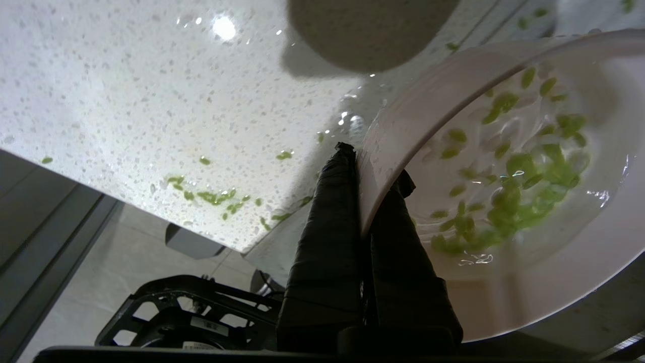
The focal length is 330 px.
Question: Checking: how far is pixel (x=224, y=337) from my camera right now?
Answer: ~32.9 cm.

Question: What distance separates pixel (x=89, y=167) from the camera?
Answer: ~25.8 cm.

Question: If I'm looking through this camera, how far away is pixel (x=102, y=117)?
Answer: ~23.6 cm.

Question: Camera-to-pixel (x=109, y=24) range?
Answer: ~20.5 cm.

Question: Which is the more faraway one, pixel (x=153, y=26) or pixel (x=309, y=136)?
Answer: Pixel (x=309, y=136).

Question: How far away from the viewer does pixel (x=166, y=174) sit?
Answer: ~26.9 cm.

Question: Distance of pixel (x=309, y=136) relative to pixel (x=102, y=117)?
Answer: ~15.3 cm.

